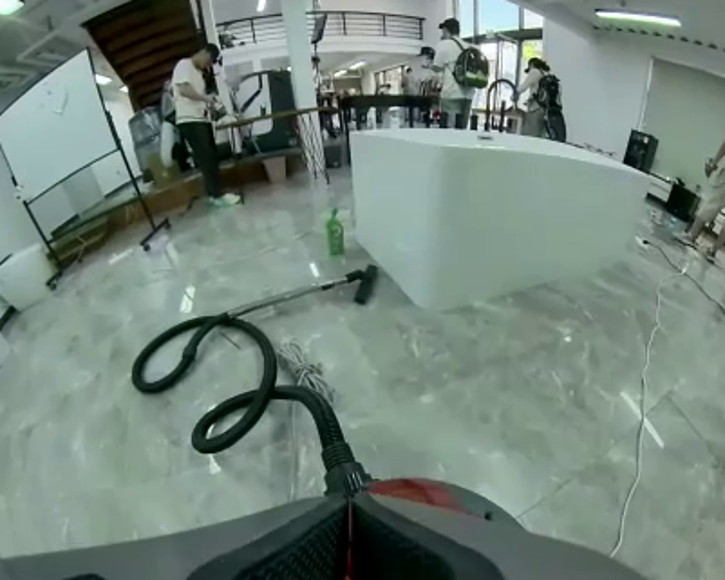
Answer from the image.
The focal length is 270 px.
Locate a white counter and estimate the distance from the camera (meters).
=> (498, 219), 0.890m
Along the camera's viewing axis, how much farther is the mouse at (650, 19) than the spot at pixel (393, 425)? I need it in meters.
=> can't see any mouse
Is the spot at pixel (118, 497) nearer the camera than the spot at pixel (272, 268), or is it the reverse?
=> the spot at pixel (118, 497)
